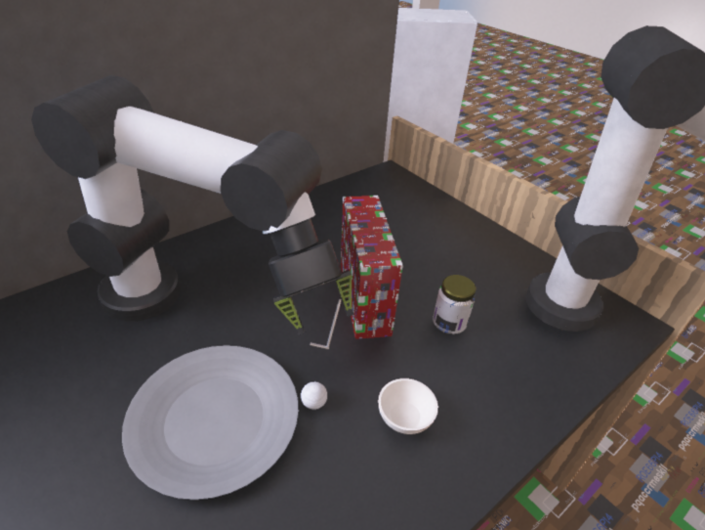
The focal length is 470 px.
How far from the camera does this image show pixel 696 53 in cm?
57.1

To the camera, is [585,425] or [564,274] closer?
[564,274]

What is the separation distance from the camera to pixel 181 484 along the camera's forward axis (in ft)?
2.015

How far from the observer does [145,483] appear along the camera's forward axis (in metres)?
0.607

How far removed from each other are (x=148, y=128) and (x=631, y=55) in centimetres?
65.2

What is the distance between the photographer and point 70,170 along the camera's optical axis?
65.5 cm

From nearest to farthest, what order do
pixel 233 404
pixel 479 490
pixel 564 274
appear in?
1. pixel 479 490
2. pixel 233 404
3. pixel 564 274

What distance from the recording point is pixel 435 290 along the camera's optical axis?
0.944 metres

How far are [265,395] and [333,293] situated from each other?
26.0 centimetres

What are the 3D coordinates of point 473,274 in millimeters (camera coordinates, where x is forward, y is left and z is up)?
(988, -252, -19)

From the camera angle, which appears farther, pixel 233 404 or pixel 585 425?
pixel 585 425

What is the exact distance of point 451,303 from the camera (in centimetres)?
80.8

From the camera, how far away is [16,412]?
2.286ft

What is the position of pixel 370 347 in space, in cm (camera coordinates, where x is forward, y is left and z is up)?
(82.5, -3.1, -14.4)

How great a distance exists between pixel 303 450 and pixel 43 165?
0.678 meters

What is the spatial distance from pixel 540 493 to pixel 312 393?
0.944 meters

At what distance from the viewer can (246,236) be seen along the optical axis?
1050 millimetres

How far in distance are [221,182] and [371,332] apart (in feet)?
1.197

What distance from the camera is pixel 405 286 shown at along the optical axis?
0.951m

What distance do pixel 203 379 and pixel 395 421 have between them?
31.0 centimetres

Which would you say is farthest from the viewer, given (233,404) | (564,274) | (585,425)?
(585,425)

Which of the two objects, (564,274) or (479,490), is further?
(564,274)

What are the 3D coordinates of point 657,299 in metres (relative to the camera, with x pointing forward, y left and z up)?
(0.902, -0.578, -0.065)
